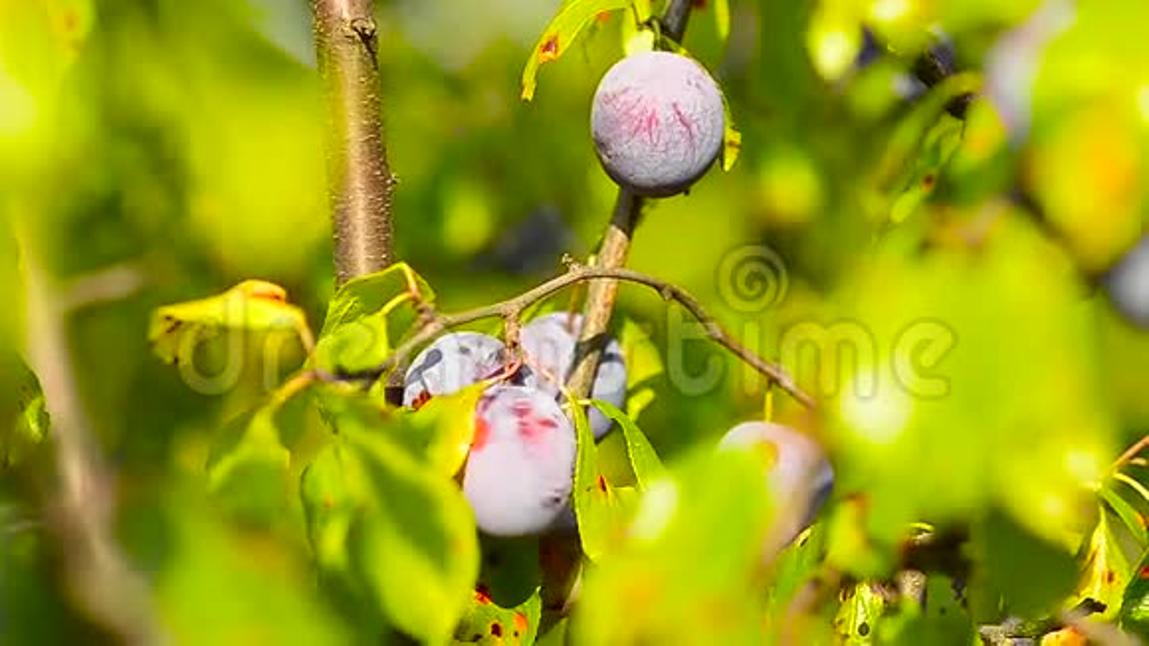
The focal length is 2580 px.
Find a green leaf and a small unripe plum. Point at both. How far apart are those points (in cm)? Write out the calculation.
Green leaf: pixel (224, 316), depth ≈ 56.3 cm
Small unripe plum: pixel (520, 462), depth ≈ 57.6 cm
Offset in the image plane ≈ 7.2 cm
Depth offset = 57.6 - 56.3 = 1.3 cm
Straight-line distance = √(offset in the image plane² + depth offset²) = √(7.2² + 1.3²) = 7.3 cm
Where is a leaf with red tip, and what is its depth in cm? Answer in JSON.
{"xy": [597, 496], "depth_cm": 58.1}
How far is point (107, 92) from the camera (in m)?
0.728
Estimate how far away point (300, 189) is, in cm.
75.6
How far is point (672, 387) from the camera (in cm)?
72.2
